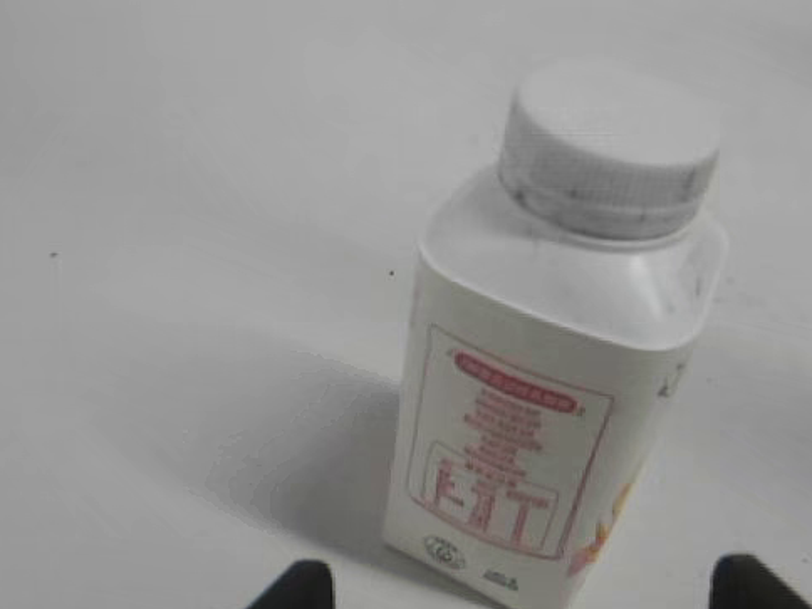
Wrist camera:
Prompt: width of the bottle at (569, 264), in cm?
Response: About 5.4 cm

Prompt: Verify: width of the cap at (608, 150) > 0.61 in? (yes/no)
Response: Yes

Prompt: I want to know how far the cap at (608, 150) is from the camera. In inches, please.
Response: About 5.4 in

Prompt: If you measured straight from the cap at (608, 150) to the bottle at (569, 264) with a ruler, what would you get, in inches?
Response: About 0.8 in

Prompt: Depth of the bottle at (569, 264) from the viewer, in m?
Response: About 0.145 m

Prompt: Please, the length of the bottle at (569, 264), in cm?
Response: About 12.5 cm

